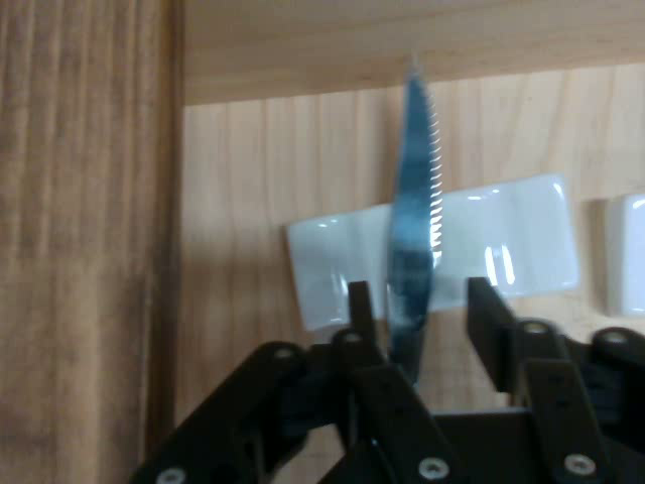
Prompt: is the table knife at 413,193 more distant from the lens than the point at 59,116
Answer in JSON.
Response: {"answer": true}

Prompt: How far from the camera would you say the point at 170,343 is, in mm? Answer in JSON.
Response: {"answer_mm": 165}

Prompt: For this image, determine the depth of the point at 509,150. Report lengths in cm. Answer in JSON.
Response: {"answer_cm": 25.4}

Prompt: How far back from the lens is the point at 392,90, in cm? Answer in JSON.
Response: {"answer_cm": 26.6}

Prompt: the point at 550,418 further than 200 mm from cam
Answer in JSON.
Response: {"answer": false}

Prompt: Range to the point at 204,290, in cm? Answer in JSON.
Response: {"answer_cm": 26.6}

